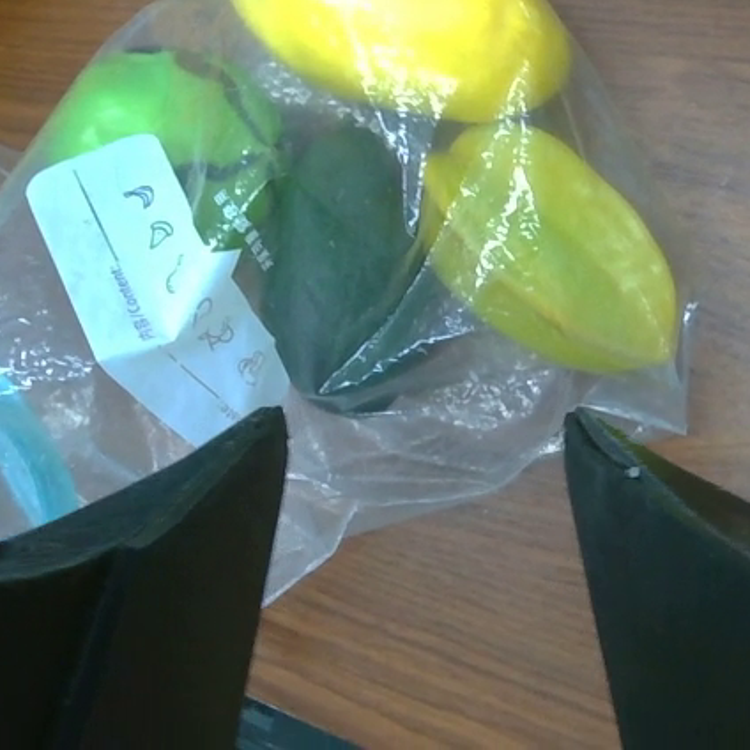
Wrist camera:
Does the white label at (172,329) have to move left or right to be centred horizontally in the picture?
Answer:
right
do the fingertips undershoot the white label at (172,329) when the gripper goes 0.015 m forward? Reply YES or NO.
Answer:
YES
